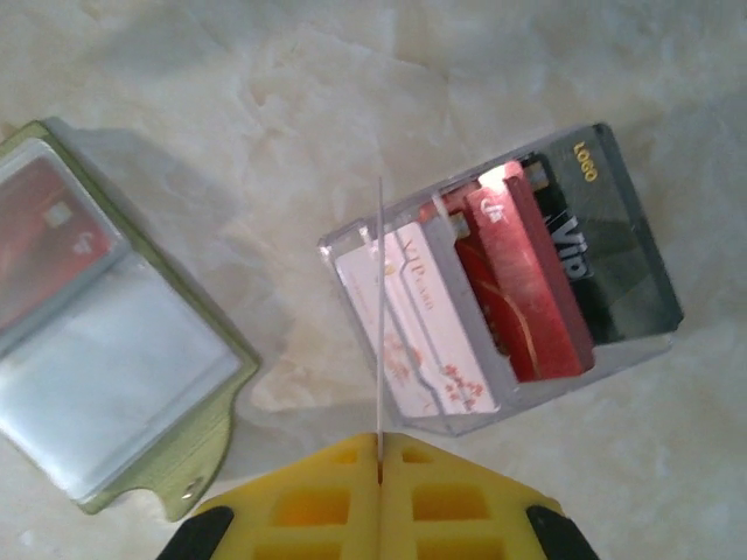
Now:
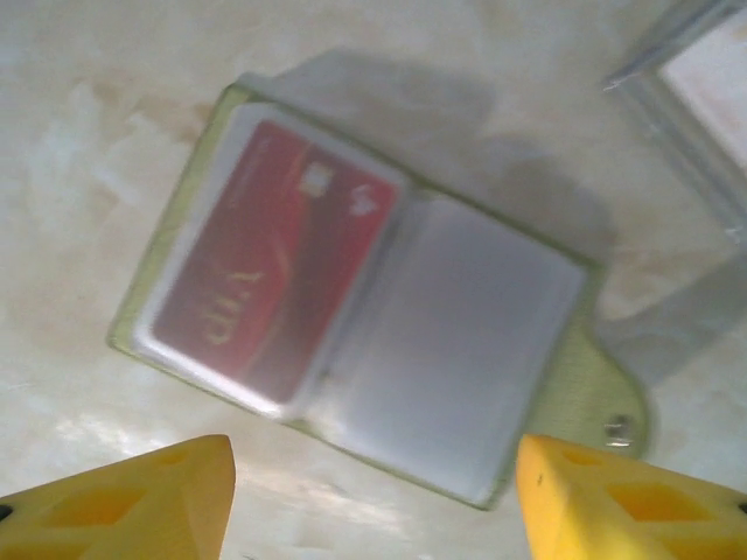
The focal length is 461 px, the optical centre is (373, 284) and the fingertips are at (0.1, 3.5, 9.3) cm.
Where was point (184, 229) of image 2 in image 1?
out of view
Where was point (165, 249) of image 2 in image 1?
out of view
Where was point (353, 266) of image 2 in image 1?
[56, 286]
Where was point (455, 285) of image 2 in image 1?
[128, 331]
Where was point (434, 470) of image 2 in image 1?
[53, 463]
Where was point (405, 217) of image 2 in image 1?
[111, 269]
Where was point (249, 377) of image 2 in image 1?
out of view
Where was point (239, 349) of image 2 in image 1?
out of view
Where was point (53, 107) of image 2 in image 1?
out of view
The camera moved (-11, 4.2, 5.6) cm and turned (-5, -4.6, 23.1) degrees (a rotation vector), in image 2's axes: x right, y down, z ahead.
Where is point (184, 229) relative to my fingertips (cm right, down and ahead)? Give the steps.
In image 1: out of view, so can't triangulate
Estimated depth: about 16.6 cm
Right of the camera = (x - centre x) * depth / focal length = (184 - 373) * 16.6 / 461 = -6.8 cm
Down from the camera = (y - centre y) * depth / focal length = (229 - 284) * 16.6 / 461 = -2.0 cm
Offset = (right, down, depth) - fingertips = (-6.8, -2.0, 16.6) - (0.1, 3.5, 9.3) = (-6.9, -5.5, 7.3) cm
Would closing now pinch that exact spot? no
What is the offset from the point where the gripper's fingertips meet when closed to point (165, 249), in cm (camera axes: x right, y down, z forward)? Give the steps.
In image 1: out of view, so can't triangulate
Estimated depth: about 16.7 cm
Right of the camera = (x - centre x) * depth / focal length = (165 - 373) * 16.7 / 461 = -7.5 cm
Down from the camera = (y - centre y) * depth / focal length = (249 - 284) * 16.7 / 461 = -1.3 cm
Offset = (right, down, depth) - fingertips = (-7.5, -1.3, 16.7) - (0.1, 3.5, 9.3) = (-7.6, -4.8, 7.4) cm
Would closing now pinch that exact spot? no
